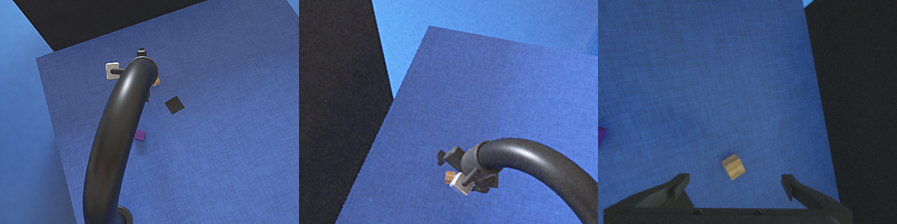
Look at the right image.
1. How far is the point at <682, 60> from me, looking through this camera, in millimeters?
The estimated depth of the point at <682, 60> from the camera is 238 millimeters.
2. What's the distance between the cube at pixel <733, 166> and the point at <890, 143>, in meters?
The vector from the cube at pixel <733, 166> to the point at <890, 143> has a length of 0.535 meters.
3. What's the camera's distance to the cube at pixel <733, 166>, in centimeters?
From the lens, the cube at pixel <733, 166> is about 24.9 centimeters away.
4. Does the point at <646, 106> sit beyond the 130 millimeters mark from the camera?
yes
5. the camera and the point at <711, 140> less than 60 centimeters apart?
yes
